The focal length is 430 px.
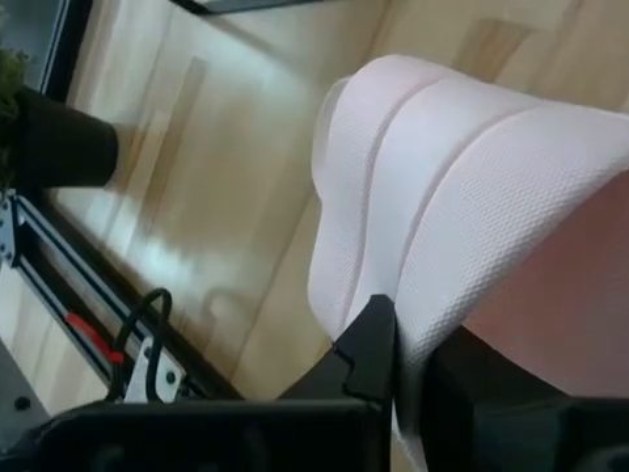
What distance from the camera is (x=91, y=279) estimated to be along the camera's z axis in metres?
0.41

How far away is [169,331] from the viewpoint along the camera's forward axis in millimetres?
350

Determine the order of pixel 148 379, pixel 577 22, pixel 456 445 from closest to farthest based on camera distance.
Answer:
pixel 456 445, pixel 577 22, pixel 148 379

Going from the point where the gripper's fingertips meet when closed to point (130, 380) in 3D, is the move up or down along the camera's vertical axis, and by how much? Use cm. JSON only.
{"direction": "down", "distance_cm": 9.2}

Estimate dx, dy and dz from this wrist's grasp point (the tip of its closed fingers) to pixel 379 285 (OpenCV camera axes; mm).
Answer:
(-4, -7, 4)

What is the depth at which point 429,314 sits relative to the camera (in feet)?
0.26

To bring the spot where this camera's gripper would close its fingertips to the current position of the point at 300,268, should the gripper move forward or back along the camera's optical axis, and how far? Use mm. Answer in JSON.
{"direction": "forward", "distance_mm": 175}

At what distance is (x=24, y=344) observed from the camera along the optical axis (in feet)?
1.70

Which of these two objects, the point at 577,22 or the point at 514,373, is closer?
the point at 514,373

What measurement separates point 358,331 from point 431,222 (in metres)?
0.03

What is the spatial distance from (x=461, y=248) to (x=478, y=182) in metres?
0.01

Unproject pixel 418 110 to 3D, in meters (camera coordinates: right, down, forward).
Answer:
(0.027, -0.032, 0.107)

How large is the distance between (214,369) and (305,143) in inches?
7.06

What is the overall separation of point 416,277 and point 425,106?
0.05 metres

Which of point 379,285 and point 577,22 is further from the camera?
point 577,22

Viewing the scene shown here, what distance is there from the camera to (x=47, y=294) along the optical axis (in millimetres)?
458

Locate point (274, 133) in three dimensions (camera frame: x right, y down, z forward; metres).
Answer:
(-0.027, -0.072, 0.302)

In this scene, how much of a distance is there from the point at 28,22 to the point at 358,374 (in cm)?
59.5

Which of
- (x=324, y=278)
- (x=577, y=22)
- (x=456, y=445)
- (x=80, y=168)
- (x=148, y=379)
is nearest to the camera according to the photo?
(x=456, y=445)

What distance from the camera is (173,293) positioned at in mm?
360

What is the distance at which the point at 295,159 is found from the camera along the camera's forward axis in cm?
28.9

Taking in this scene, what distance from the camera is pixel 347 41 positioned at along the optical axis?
26.8 centimetres

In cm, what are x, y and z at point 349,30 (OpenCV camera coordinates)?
(2.2, -13.0, 26.7)

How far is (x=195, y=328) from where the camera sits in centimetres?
34.1

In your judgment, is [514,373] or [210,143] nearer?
[514,373]

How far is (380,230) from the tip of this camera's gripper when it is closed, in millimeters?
22

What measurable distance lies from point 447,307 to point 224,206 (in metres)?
0.27
